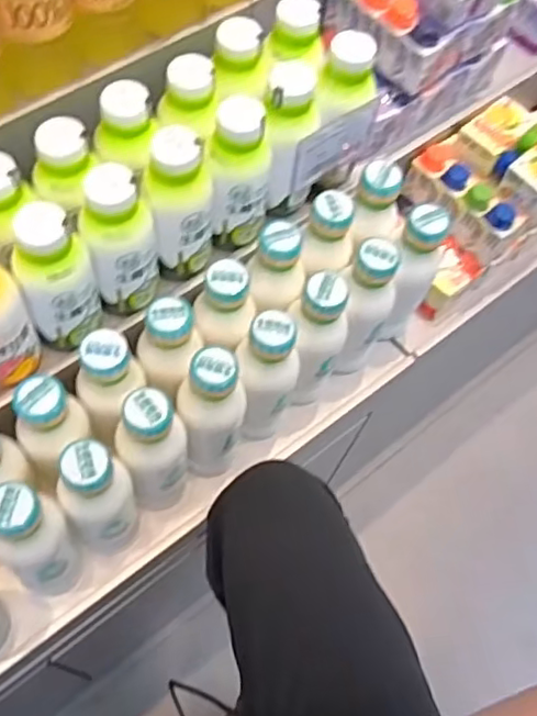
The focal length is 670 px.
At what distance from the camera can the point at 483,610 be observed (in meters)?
1.341

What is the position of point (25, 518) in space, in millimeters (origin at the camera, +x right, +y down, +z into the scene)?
(-177, 118, 472)

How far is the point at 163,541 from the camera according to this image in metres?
0.639

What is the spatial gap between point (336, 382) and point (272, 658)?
328mm

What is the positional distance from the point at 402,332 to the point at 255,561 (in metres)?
0.356

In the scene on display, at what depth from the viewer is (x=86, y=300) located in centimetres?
55.0

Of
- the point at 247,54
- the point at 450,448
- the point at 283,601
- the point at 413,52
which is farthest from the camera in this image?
the point at 450,448

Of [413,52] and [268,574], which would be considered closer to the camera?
[268,574]

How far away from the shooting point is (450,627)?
134.1 centimetres

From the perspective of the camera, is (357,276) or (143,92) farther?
(357,276)

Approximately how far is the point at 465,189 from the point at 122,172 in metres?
0.411

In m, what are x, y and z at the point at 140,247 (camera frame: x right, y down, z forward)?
(-0.108, -0.090, 0.559)

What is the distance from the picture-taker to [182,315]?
563mm

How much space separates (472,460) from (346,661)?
98.0 centimetres

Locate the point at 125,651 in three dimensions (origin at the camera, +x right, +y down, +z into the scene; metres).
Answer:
(-0.232, 0.478, 1.042)

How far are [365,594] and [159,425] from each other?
22.6cm

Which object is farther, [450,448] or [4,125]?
[450,448]

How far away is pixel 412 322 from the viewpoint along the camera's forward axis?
801 millimetres

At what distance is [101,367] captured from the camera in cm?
53.7

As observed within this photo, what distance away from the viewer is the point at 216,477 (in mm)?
674

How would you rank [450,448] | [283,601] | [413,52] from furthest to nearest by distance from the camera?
[450,448], [413,52], [283,601]

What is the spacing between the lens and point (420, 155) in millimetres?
784

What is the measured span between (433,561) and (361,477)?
0.226m
